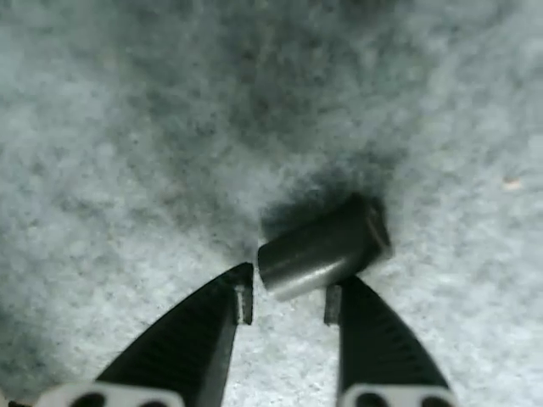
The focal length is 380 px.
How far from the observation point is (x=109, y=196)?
0.366 feet

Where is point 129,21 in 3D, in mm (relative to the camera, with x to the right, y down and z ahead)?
(-34, -40, 85)

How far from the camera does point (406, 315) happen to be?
111mm

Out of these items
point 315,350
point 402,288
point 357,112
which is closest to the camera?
point 357,112

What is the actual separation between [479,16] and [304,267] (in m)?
0.069

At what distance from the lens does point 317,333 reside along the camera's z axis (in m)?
0.124

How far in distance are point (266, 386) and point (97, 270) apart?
7.3 centimetres

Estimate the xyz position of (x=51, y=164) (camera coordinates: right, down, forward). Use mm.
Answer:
(-65, -11, 108)

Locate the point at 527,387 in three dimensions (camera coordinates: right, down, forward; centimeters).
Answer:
(7.6, 5.7, 11.7)

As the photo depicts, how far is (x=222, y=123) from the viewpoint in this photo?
0.311 feet

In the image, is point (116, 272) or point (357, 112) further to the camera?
point (116, 272)

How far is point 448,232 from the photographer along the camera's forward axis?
0.095 m

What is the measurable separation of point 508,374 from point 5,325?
17.9cm

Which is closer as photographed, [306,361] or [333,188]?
[333,188]

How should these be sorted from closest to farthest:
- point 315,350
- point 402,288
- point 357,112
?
point 357,112 → point 402,288 → point 315,350

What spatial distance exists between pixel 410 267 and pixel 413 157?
0.032 metres

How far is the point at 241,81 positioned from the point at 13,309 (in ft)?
0.415

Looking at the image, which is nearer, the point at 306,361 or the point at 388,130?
the point at 388,130

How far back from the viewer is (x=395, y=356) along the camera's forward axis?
8.7 cm

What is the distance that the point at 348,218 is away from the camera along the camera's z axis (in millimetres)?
98

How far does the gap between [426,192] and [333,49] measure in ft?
0.130

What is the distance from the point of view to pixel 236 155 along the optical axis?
99mm

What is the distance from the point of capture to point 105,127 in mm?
100
